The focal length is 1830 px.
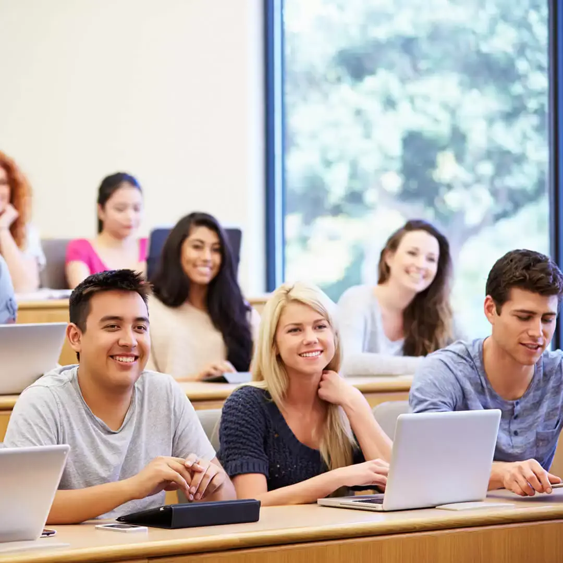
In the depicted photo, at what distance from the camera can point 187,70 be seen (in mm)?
10606

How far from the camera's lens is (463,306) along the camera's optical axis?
8.88m

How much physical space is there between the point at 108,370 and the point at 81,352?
0.13 metres

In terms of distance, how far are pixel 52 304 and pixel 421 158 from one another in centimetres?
341

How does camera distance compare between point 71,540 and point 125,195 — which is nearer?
point 71,540

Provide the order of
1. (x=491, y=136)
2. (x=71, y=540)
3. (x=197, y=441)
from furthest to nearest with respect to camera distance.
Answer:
1. (x=491, y=136)
2. (x=197, y=441)
3. (x=71, y=540)

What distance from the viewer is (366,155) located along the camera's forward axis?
989cm

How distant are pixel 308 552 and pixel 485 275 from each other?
79.6 inches

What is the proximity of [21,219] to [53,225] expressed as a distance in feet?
7.14

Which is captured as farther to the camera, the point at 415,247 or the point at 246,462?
the point at 415,247

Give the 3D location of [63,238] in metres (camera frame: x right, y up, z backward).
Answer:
(-1.10, 0.22, -9.26)

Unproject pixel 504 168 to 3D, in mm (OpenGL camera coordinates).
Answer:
(1049, 531, -8598)

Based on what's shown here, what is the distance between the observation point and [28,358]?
16.1 ft

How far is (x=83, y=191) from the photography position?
10347mm

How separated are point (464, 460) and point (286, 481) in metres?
0.74

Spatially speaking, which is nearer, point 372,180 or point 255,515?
point 255,515

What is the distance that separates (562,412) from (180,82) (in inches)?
248

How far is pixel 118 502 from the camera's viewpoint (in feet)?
11.6

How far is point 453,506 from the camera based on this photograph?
3.54 meters

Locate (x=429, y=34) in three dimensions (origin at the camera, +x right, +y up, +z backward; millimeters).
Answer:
(755, 1261, -9332)

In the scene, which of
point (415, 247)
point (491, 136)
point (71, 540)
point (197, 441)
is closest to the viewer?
point (71, 540)

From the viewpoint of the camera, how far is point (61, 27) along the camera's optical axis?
1036cm

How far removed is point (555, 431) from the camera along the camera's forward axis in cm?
458
